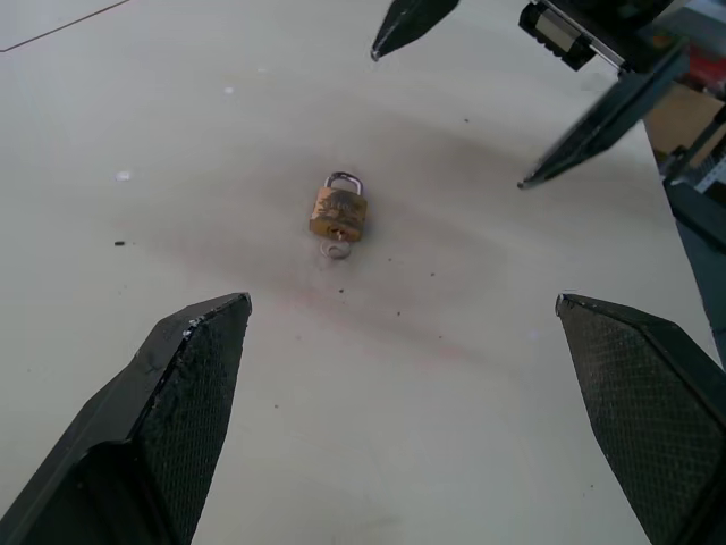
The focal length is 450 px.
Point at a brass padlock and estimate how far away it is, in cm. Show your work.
Pixel: (338, 215)
Endpoints: (317, 200), (365, 212)
Apparent size = sqrt((365 - 317)**2 + (212 - 200)**2) = 49 px
True size ~ 2.2 cm
Depth = focal length * true size / apparent size = 450 * 2.2 / 49 = 20.2 cm
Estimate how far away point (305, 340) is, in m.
0.155
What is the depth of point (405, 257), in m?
0.195
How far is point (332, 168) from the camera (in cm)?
22.5
